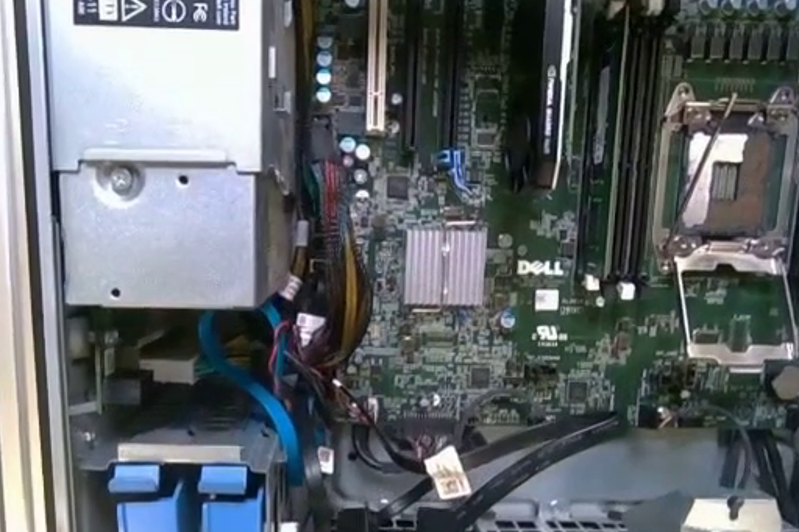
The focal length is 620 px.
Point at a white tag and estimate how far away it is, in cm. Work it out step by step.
Pixel: (445, 468)
Edge pixels: (438, 453), (457, 496)
Size in pixels = √((457 − 438)² + (496 − 453)²) = 47 px
True size ≈ 1.8 cm
Distance from the camera = focal length × true size / size in pixels = 620 × 1.8 / 47 = 23.7 cm
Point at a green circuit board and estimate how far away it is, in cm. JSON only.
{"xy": [564, 344], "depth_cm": 35.2}
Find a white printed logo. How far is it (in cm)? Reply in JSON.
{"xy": [525, 267], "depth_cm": 34.3}
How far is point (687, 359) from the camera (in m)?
0.353
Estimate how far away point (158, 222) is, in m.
0.196
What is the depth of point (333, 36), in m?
0.316
